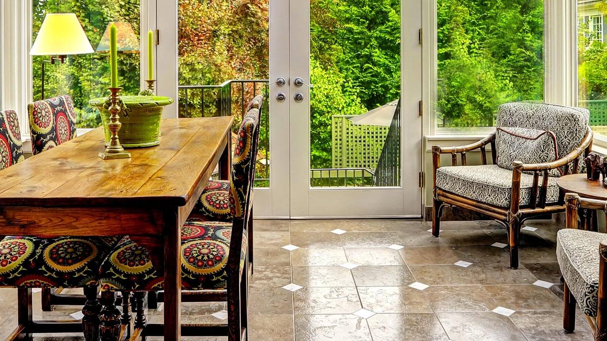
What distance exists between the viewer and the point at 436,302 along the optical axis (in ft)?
11.2

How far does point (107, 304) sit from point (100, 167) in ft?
1.52

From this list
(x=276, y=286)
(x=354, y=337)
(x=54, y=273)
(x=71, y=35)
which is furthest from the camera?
(x=71, y=35)

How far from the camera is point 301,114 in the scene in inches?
203

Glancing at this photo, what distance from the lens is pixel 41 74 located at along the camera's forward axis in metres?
5.07

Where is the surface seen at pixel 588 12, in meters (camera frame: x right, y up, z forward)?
(1.99, 1.10, 4.76)

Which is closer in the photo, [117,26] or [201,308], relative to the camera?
[201,308]

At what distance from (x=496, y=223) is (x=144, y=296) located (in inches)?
115

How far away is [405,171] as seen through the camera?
5.25 m

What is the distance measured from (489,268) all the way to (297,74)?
2.04m

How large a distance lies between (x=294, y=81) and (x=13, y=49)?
2036mm

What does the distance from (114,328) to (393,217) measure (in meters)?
3.30

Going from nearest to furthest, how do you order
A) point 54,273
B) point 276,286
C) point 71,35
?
1. point 54,273
2. point 276,286
3. point 71,35

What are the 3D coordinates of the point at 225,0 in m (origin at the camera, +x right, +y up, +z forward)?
(-0.58, 1.26, 5.04)

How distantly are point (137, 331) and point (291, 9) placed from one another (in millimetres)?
2983

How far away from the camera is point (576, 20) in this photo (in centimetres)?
496

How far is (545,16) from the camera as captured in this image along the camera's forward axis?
17.0ft

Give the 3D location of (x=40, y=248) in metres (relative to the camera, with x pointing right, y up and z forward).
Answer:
(-0.86, -0.26, 2.25)

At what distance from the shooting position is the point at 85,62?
5.06 metres

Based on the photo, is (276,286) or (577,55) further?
(577,55)

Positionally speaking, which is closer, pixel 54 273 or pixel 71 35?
pixel 54 273

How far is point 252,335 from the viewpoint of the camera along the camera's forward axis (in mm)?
3009

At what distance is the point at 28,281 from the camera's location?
2211 millimetres
